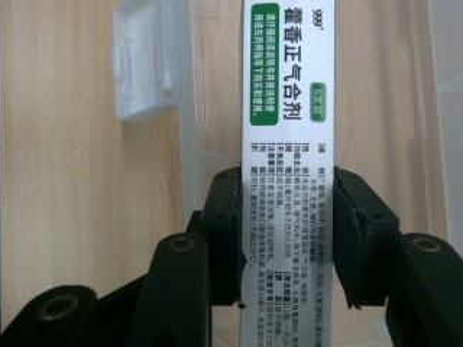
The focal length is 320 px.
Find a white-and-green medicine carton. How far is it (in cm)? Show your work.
Location: (288, 25)
Edges: (242, 173), (333, 173)
Size in pixels = 333 - 242 = 91 px
Physical size ≈ 2.7 cm
Distance from the camera = focal length × physical size / size in pixels = 320 × 2.7 / 91 = 9.5 cm
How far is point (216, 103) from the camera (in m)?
0.244
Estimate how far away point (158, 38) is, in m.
0.149
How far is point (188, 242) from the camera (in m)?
0.072
